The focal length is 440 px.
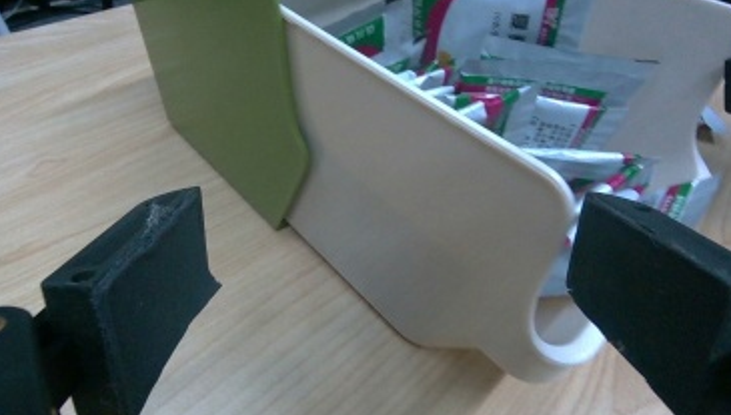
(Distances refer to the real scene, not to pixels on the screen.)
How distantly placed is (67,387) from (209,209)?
0.172m

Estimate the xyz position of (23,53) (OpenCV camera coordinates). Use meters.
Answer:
(-0.266, -0.120, 0.322)

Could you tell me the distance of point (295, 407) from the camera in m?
0.164

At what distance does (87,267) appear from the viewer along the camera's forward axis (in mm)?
63

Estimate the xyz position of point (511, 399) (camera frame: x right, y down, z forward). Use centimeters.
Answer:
(5.7, 7.5, 17.2)

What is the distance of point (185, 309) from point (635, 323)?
8.0 cm

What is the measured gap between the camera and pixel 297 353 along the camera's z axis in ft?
0.583

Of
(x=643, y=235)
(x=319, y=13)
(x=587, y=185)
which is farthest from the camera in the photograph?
(x=319, y=13)

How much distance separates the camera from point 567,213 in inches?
3.27

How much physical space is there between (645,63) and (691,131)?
0.033 meters

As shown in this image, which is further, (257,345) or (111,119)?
(111,119)

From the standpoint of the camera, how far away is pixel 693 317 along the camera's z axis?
0.211ft

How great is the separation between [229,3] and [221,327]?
0.127 m

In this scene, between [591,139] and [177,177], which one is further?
[177,177]

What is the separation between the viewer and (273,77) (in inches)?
5.71

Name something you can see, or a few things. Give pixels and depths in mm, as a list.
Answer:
- white wall (425, 207): 114 mm

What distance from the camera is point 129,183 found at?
0.774 ft

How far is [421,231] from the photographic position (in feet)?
0.408
